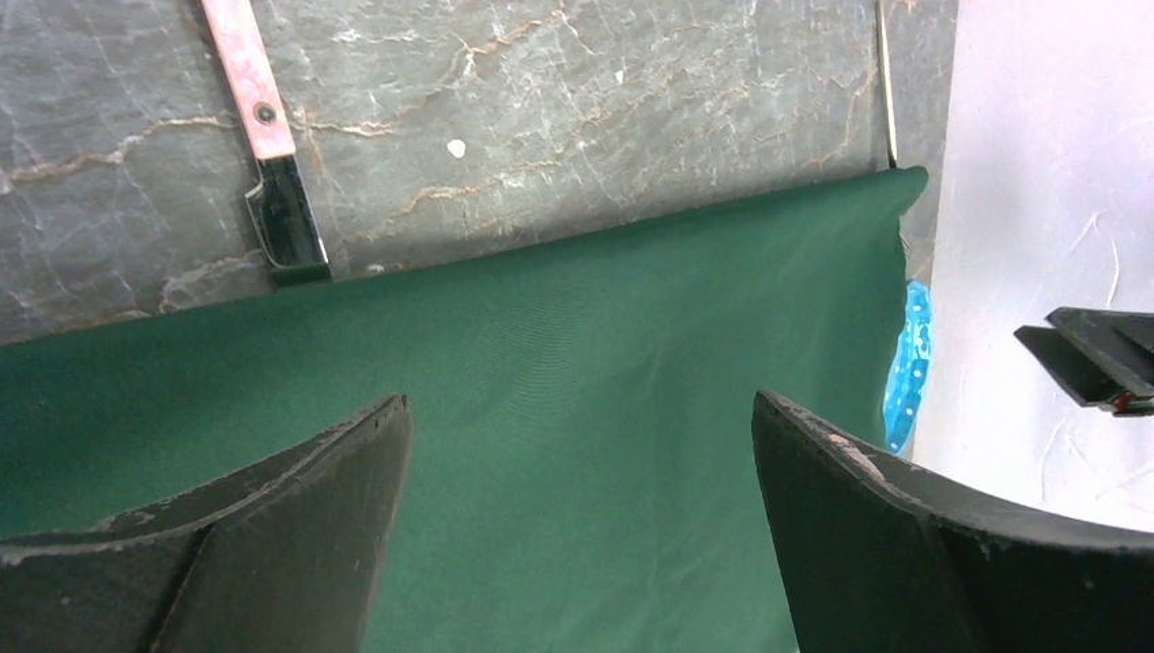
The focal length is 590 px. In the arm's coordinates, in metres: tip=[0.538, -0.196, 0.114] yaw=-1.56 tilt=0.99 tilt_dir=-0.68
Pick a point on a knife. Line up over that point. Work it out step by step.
Knife: at (278, 210)
Going straight down, the gripper lands at: (425, 355)
Gap right in the image ≈ -0.038 m
Gap up in the image ≈ 0.049 m
Image right, in the arm's axes = (cos(yaw), sin(yaw)) = (cos(-1.56), sin(-1.56)) = (0.011, -1.000)
Image up, in the arm's axes = (-sin(yaw), cos(yaw)) = (1.000, 0.011)
Move = gap right × image right + gap up × image up = -0.038 × (0.011, -1.000) + 0.049 × (1.000, 0.011) = (0.049, 0.039) m
Goal = tip + move = (0.538, -0.196) + (0.049, 0.039) = (0.587, -0.157) m
Distance to move = √(0.049² + 0.039²) = 0.063 m
Lined up already (within 0.02 m)? 0.063 ≥ 0.02, so no
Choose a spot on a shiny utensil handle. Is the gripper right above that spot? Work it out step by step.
Shiny utensil handle: at (234, 27)
Going straight down, the gripper lands at: (425, 355)
Gap right in the image ≈ -0.046 m
Gap up in the image ≈ 0.101 m
Image right, in the arm's axes = (cos(yaw), sin(yaw)) = (cos(-1.56), sin(-1.56)) = (0.011, -1.000)
Image up, in the arm's axes = (-sin(yaw), cos(yaw)) = (1.000, 0.011)
Move = gap right × image right + gap up × image up = -0.046 × (0.011, -1.000) + 0.101 × (1.000, 0.011) = (0.100, 0.047) m
Goal = tip + move = (0.538, -0.196) + (0.100, 0.047) = (0.638, -0.149) m
Distance to move = √(0.100² + 0.047²) = 0.110 m
Lined up (within 0.02 m)? 0.110 ≥ 0.02, so no
